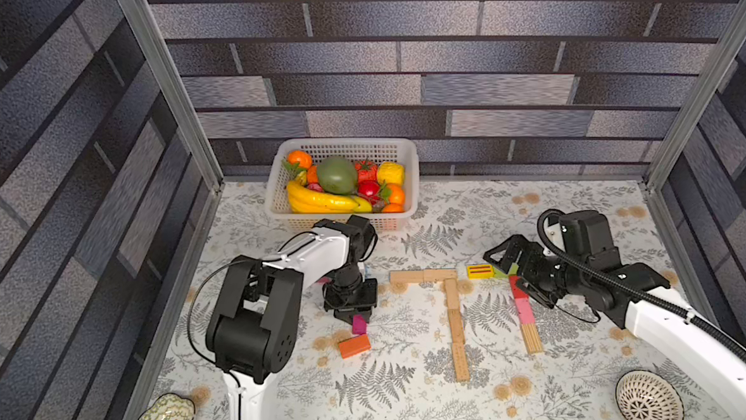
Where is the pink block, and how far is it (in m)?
(524, 306), 0.985 m
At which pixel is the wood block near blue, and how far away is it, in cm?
(451, 287), 101.7 cm
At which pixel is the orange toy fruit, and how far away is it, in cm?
(302, 158), 115.0 cm
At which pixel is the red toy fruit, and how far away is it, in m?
(369, 172), 1.168 m
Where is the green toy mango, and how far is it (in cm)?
(337, 175), 110.3 cm
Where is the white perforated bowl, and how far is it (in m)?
(648, 400), 0.849 m
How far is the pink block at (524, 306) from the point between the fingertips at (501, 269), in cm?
19.6
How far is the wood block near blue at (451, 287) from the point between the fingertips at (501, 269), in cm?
20.6
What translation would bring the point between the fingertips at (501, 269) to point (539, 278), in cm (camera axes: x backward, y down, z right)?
10.3, 0.3, 4.0
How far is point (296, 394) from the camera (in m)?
0.875
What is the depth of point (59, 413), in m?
0.727
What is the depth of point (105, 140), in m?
0.834
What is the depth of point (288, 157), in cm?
115.9
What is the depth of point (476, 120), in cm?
114.4
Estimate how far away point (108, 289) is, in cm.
84.3
